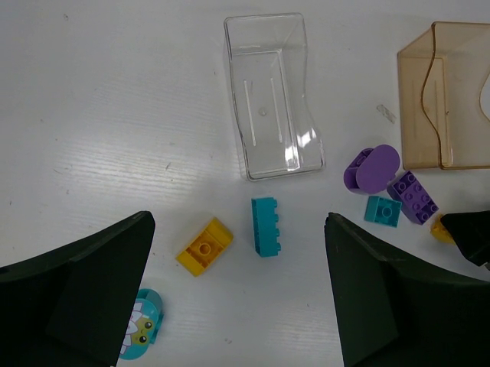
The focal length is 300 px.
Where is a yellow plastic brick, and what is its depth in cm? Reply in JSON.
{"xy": [204, 248], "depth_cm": 32.4}
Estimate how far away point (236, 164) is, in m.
0.349
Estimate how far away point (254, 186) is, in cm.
35.1
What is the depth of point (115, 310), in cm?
10.9
